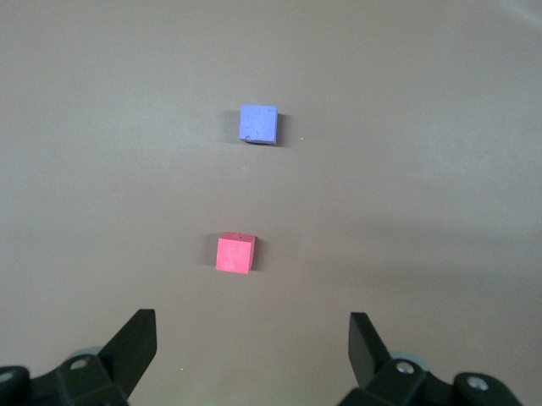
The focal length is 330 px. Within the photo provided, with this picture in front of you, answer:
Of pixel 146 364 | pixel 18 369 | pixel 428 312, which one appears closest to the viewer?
pixel 18 369

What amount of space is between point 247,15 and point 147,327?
24.10 inches

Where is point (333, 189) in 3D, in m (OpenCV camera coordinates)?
(0.113, -0.034, 0.626)

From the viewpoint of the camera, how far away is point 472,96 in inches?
23.40

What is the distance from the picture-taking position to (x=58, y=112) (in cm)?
63.8

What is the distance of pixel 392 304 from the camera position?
0.644 meters

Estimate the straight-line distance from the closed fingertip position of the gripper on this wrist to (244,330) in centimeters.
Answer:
54.0

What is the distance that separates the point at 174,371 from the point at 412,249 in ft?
1.797

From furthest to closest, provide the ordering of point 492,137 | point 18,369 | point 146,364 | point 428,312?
point 428,312, point 492,137, point 146,364, point 18,369

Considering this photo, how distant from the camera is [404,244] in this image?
63.0 cm

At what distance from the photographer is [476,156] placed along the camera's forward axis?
0.605m

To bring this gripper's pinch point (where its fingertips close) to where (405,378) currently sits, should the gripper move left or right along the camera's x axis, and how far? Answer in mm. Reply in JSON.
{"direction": "right", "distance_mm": 51}

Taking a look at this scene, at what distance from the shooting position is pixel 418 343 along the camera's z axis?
650mm

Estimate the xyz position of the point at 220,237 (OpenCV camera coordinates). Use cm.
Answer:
(-9.6, 5.5, 59.4)

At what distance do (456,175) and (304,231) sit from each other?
0.304 meters

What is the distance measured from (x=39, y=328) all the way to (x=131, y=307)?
0.692 feet

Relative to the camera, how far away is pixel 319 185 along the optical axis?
2.057 feet

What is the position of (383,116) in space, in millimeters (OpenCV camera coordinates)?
(203, -168, 607)

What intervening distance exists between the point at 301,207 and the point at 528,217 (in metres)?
0.428

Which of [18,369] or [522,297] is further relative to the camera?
[522,297]

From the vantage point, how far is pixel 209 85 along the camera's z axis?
2.026 ft

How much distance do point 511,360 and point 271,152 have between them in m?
0.626

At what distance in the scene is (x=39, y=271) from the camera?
0.677 meters

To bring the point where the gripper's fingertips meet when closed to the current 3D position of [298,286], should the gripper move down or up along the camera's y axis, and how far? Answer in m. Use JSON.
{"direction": "down", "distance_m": 0.096}

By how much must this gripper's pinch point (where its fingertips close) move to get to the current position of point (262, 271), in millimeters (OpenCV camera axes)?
(-13, 66, 487)

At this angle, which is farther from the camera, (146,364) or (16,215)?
(16,215)

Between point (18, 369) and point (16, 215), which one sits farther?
point (16, 215)
